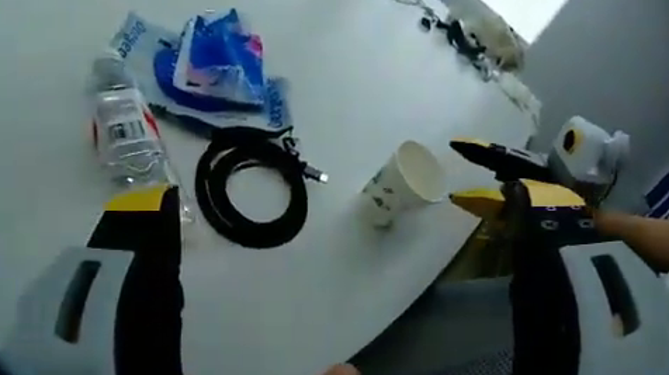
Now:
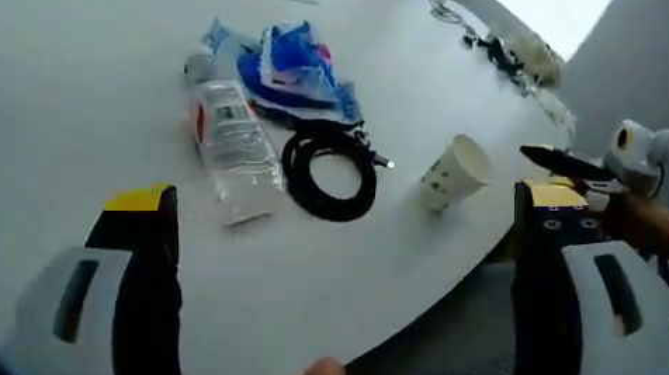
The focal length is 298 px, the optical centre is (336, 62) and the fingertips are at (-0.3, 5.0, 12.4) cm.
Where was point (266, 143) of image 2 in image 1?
[165, 166]
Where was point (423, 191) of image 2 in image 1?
[367, 205]
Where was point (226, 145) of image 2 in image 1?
[120, 168]
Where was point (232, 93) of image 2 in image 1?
[128, 106]
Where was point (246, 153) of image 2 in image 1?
[140, 179]
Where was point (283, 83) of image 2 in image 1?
[198, 85]
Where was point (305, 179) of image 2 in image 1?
[222, 199]
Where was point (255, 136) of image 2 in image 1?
[151, 158]
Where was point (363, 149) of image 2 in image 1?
[292, 159]
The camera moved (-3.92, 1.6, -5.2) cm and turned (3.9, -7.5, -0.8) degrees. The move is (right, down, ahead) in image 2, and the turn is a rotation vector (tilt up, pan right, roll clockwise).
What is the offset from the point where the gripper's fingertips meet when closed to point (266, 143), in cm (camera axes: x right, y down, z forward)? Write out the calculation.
In image 1: (165, 166)
Lens distortion: too large to triangulate
Depth ≈ 23.8 cm
Right of the camera ≈ -5.9 cm
Down from the camera ≈ 6.8 cm
From the fingertips = (right, down, depth) - fingertips = (-5.9, 6.8, 23.8) - (-0.3, 5.0, 12.4) = (-5.6, 1.8, 11.4) cm
Between the fingers? no
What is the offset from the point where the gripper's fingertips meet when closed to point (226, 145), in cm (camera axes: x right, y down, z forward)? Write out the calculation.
In image 1: (120, 168)
Lens distortion: too large to triangulate
Depth ≈ 21.9 cm
Right of the camera ≈ -8.7 cm
Down from the camera ≈ 6.6 cm
From the fingertips = (right, down, depth) - fingertips = (-8.7, 6.6, 21.9) - (-0.3, 5.0, 12.4) = (-8.4, 1.6, 9.5) cm
Between the fingers? no
